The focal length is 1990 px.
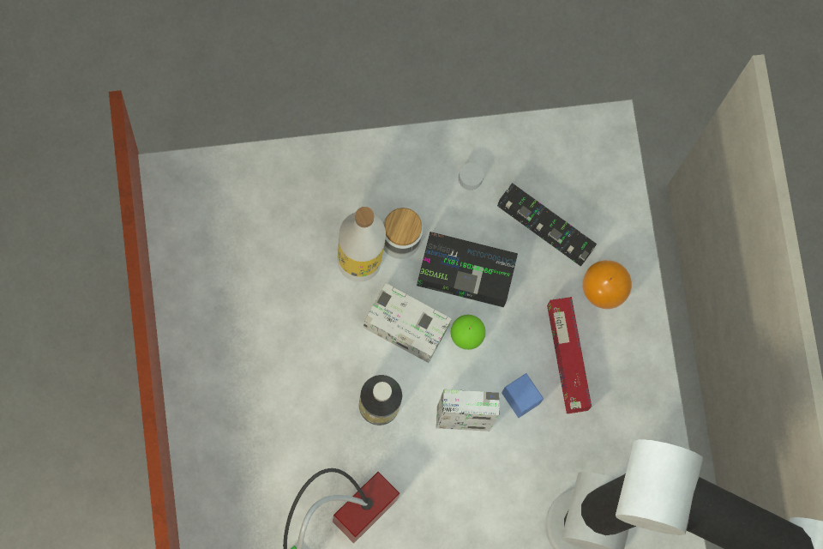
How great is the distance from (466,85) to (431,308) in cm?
99.5

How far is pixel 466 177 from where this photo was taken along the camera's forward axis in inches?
135.59

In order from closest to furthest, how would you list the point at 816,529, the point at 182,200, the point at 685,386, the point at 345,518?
the point at 816,529
the point at 345,518
the point at 182,200
the point at 685,386

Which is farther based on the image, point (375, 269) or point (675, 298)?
point (675, 298)

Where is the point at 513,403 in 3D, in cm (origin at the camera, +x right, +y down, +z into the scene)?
(17.1, 21.7, 334.9)

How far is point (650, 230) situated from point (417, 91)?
91.0 cm

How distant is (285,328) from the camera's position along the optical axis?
11.143ft

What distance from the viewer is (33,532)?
3.973 metres

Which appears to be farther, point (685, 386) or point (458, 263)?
point (685, 386)

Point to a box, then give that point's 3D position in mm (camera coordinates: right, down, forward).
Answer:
(467,410), at (90, 218, 3205)

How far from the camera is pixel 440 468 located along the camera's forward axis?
11.010ft

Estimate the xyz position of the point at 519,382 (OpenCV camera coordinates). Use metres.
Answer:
(0.181, 0.180, 3.334)

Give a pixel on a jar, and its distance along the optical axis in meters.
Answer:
(402, 232), 3.340 meters

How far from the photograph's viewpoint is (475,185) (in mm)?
3445

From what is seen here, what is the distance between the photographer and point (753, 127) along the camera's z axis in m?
3.456

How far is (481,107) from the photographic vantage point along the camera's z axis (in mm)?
4224

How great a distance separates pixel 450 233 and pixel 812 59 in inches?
48.00

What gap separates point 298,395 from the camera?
11.061 ft

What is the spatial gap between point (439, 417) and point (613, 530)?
1.312 ft
